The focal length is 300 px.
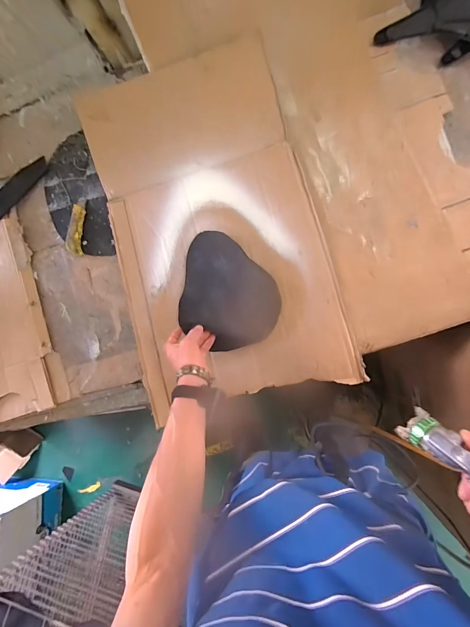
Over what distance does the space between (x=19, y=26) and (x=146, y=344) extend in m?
0.781

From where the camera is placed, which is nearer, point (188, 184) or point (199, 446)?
point (199, 446)

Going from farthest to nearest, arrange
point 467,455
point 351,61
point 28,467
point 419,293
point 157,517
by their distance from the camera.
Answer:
point 28,467 → point 351,61 → point 419,293 → point 157,517 → point 467,455

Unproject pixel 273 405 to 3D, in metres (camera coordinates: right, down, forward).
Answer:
(0.177, 0.427, 1.395)

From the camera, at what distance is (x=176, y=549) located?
1.119 feet

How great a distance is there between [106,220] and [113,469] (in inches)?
52.16

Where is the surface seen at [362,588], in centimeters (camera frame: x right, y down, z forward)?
(12.1, 26.0, 28.5)

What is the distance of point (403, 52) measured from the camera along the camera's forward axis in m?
0.714

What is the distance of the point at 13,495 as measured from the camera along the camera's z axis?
148.5cm

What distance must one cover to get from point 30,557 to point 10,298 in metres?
0.811

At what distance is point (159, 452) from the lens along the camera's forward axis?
16.62 inches

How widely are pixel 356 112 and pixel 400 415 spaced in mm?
994

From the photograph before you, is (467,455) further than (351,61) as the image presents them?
No

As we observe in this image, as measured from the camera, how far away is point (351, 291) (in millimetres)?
651

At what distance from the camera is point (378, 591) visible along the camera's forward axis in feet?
0.911

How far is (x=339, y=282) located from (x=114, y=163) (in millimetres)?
615

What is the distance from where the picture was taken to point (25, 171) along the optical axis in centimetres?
78.9

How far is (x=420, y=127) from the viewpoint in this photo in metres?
0.663

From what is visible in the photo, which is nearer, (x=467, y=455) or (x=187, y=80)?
(x=467, y=455)

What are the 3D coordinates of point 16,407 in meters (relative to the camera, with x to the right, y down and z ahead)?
(-0.551, 0.235, 0.760)

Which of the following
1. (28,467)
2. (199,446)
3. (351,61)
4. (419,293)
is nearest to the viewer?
(199,446)

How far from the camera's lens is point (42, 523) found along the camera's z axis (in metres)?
1.424

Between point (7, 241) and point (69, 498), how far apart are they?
1.431 meters
